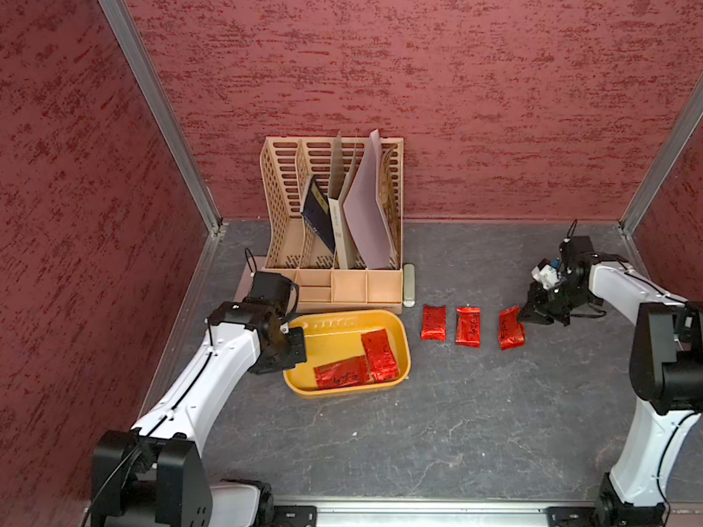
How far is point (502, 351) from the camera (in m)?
0.974
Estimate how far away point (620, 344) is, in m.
1.002
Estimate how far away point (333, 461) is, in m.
0.829
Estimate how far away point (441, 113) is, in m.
1.001
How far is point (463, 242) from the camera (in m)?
1.199
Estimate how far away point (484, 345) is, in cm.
98.6
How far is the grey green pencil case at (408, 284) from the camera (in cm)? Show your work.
Physical size ≈ 11.1 cm
Opposite edges: (408, 262), (408, 307)
Size in pixels = 307 - 262 = 45 px
Focal length ≈ 430 px
Distance = focal length * physical size / size in pixels = 430 * 11.1 / 45 = 106.1 cm
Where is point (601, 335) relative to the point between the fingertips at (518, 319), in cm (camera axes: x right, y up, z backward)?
20.3, -4.2, -3.1
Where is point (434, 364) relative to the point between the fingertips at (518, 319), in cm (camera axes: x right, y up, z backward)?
-19.2, -9.8, 2.3
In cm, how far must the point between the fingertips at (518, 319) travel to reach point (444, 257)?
27.4
